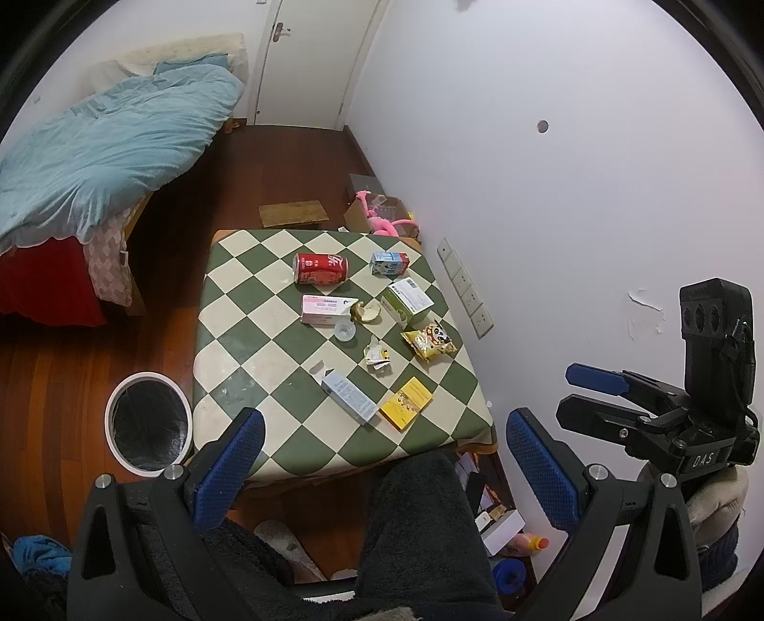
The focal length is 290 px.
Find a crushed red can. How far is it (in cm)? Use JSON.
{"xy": [311, 268], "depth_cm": 57.2}
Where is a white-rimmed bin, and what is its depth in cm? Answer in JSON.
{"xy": [147, 421], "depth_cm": 56.2}
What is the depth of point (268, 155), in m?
1.717
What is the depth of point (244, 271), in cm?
58.1
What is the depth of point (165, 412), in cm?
61.2
